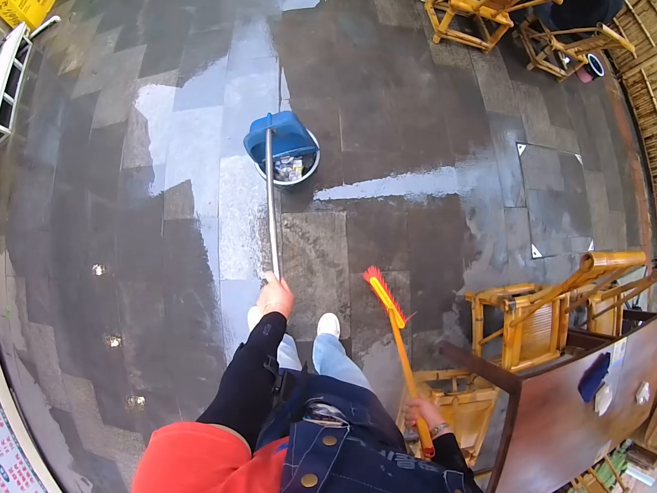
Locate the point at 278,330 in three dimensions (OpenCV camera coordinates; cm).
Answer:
(-9.8, 16.5, 57.7)

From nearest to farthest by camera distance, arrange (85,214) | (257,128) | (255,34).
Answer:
(257,128), (85,214), (255,34)

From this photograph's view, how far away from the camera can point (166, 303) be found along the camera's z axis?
1304mm

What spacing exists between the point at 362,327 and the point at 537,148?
5.147 ft

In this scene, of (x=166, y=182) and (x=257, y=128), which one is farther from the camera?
(x=166, y=182)

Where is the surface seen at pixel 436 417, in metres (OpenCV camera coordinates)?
(0.227, 0.359, 0.535)

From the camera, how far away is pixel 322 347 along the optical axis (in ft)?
3.860

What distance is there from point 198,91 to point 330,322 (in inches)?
54.13

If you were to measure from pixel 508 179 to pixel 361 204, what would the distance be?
915 millimetres

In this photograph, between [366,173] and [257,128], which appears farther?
[366,173]

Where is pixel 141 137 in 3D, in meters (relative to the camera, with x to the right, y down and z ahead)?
(-1.007, -0.586, 1.341)

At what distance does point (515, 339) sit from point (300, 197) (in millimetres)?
1187

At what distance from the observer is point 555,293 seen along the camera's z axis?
0.847 metres

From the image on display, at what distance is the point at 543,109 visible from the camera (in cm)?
160.1

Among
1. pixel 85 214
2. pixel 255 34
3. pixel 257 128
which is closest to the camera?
pixel 257 128

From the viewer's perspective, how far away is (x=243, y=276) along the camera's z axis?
1.366 meters

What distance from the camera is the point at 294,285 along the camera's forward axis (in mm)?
1386

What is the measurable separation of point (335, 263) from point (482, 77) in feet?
4.860

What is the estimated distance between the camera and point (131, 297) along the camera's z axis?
50.30 inches

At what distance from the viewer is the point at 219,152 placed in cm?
137.1

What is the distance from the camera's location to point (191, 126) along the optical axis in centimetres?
137.3

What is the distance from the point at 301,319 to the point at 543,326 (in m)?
1.177

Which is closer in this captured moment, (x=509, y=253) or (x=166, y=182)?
(x=166, y=182)
